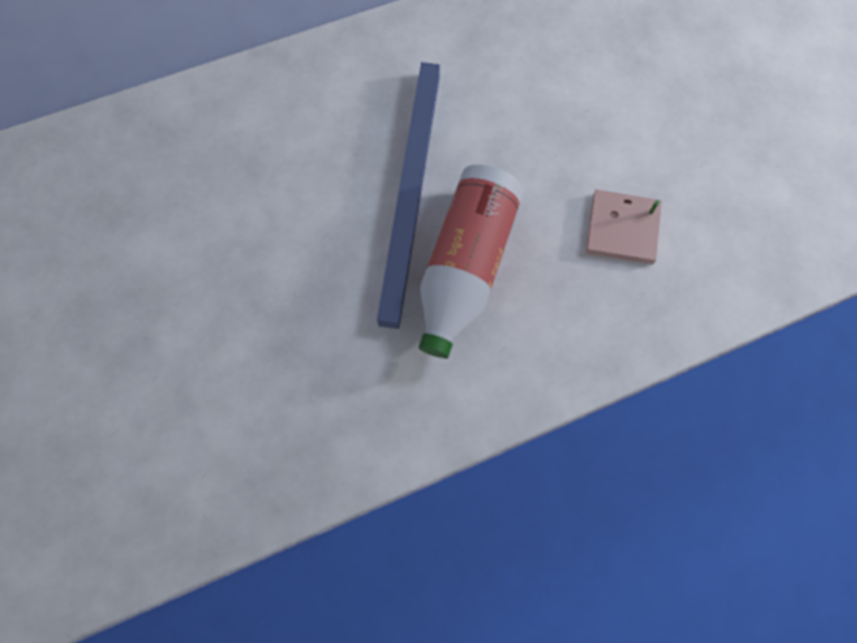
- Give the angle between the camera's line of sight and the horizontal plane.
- 74°
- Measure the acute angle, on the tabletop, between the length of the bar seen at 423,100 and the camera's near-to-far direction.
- 13°
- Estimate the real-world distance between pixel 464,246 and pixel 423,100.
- 7 in
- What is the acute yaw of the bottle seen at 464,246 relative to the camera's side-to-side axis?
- 71°
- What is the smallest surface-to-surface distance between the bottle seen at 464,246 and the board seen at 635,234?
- 3 in
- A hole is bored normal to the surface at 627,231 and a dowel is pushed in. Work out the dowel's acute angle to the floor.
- 90°
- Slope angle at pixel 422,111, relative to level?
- 0°
